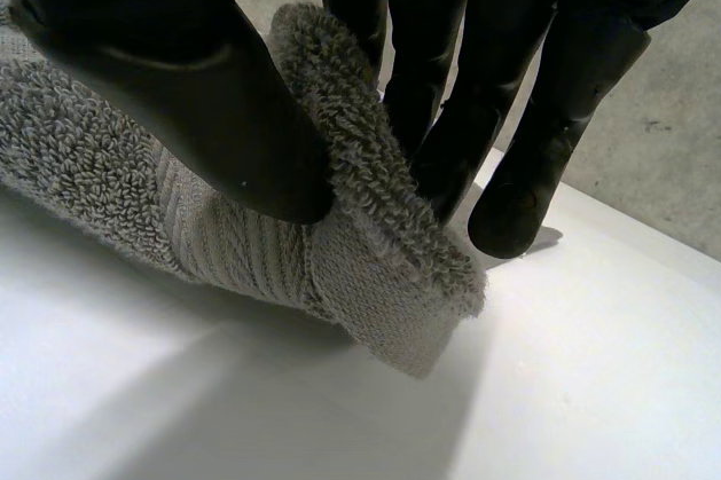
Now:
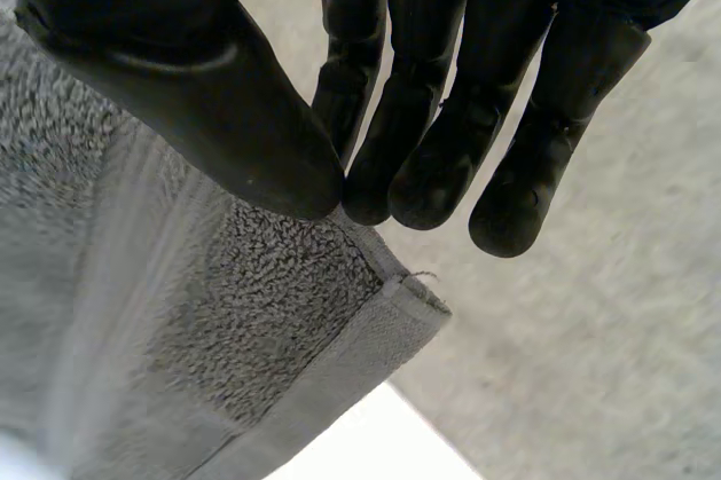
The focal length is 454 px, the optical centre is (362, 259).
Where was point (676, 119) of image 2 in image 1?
out of view
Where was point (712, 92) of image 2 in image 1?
out of view
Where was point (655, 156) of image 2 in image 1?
out of view
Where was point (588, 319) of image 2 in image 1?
out of view
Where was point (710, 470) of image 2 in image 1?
out of view
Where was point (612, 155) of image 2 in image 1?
out of view
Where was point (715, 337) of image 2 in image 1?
out of view
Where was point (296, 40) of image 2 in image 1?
out of view
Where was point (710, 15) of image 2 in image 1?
out of view
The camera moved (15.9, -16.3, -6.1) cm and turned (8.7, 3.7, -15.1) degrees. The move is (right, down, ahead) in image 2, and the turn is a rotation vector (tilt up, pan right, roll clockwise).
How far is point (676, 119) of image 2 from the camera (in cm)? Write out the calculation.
In image 1: out of view, so can't triangulate
Estimated depth ~ 50.6 cm
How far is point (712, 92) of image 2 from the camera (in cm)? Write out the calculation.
In image 1: out of view, so can't triangulate
Estimated depth ~ 49.1 cm
